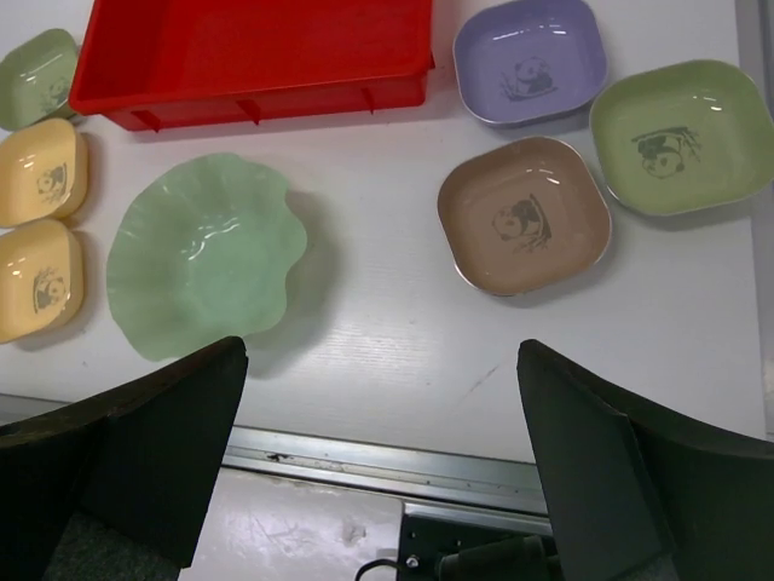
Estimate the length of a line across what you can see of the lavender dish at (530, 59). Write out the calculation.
Physical span ≈ 14.6 cm
Edge pixels: (457, 78), (602, 42)
Span in pixels = √((602 − 457)² + (78 − 42)²) = 149 px
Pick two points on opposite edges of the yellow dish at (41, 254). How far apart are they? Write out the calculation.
Physical span ≈ 13.4 cm
Edge pixels: (41, 220), (41, 328)
Span in pixels = 328 − 220 = 108 px
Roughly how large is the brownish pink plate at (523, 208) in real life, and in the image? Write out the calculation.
Physical span ≈ 14.5 cm
Edge pixels: (449, 244), (596, 189)
Span in pixels = √((596 − 449)² + (244 − 189)²) = 157 px
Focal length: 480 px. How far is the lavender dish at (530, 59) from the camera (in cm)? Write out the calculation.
Depth = focal length × physical span ÷ span in pixels = 480 × 14.6 ÷ 149 = 47.0 cm
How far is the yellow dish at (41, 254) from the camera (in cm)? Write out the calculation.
Depth = focal length × physical span ÷ span in pixels = 480 × 13.4 ÷ 108 = 59.6 cm
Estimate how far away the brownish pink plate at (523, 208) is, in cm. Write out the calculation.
Depth = focal length × physical span ÷ span in pixels = 480 × 14.5 ÷ 157 = 44.3 cm
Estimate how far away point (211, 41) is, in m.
0.627
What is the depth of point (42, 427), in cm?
7.6
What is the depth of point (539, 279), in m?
0.449
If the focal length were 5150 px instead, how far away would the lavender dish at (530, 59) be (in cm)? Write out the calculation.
Depth = focal length × physical span ÷ span in pixels = 5150 × 14.6 ÷ 149 = 504.6 cm
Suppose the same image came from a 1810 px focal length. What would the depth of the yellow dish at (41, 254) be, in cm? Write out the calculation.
Depth = focal length × physical span ÷ span in pixels = 1810 × 13.4 ÷ 108 = 224.6 cm
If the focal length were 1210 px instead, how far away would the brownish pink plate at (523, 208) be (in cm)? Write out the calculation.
Depth = focal length × physical span ÷ span in pixels = 1210 × 14.5 ÷ 157 = 111.8 cm
